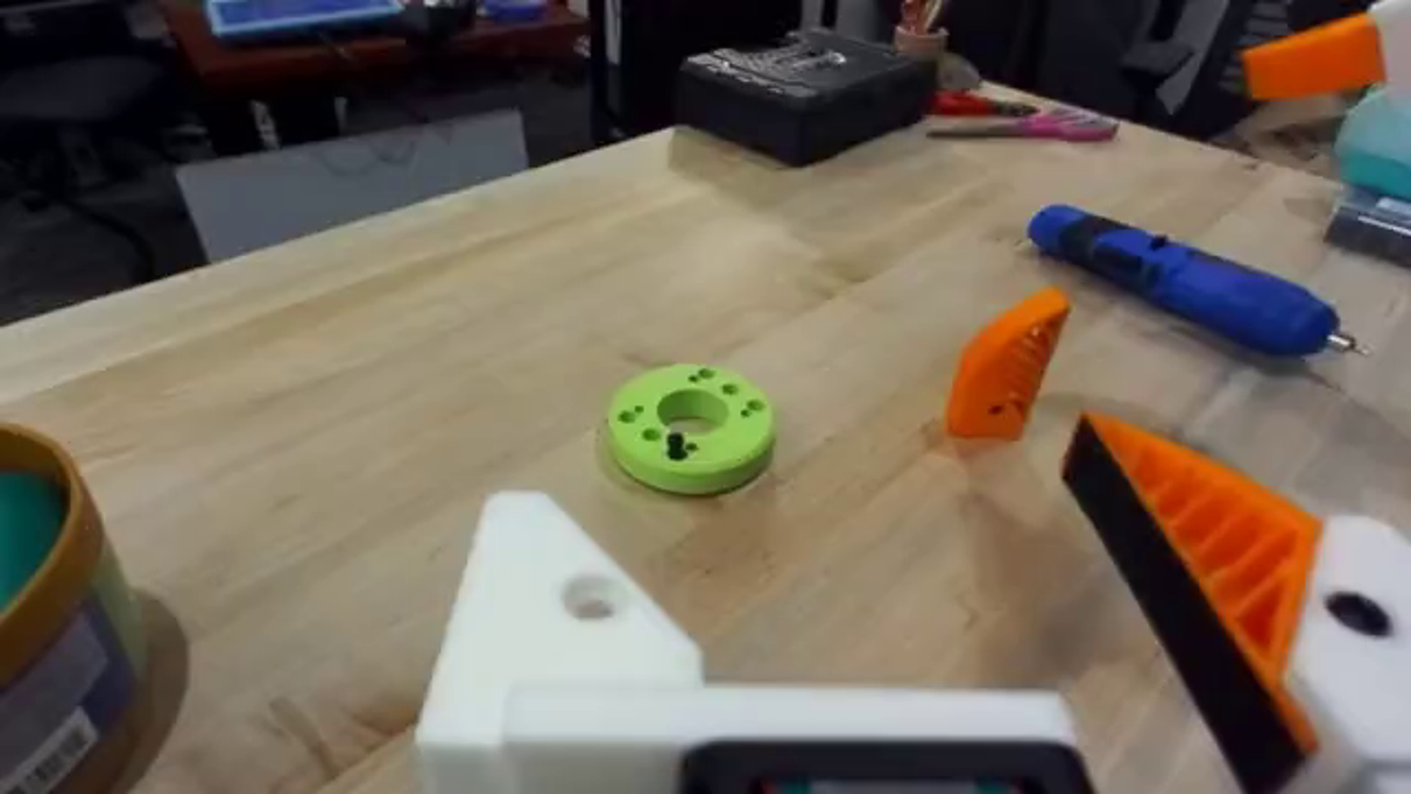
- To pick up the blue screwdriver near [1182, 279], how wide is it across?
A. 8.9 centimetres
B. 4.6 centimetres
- B.
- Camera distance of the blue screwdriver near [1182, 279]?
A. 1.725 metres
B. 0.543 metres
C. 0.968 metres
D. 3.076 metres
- B.
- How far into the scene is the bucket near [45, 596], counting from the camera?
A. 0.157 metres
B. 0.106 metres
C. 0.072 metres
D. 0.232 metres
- D.
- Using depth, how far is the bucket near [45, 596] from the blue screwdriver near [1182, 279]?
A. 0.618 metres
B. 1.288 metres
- A.
